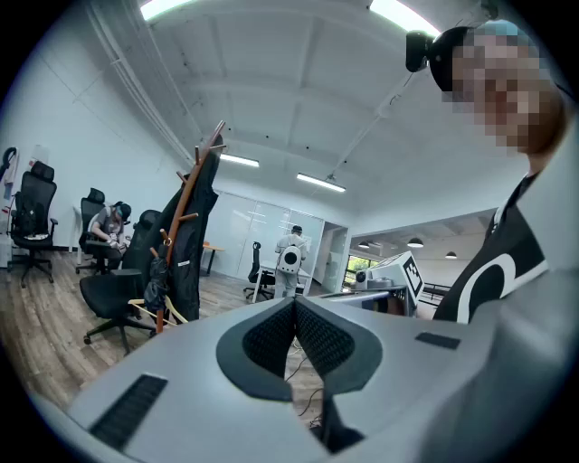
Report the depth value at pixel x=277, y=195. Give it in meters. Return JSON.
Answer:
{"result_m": 4.278}
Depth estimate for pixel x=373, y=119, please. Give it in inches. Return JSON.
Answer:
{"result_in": 78.3}
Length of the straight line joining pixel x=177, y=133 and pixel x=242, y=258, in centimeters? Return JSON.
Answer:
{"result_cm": 383.6}
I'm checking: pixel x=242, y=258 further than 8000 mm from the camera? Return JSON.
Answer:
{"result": false}
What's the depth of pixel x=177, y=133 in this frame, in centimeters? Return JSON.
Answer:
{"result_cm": 240.7}
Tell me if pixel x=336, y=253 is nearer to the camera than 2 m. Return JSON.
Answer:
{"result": false}
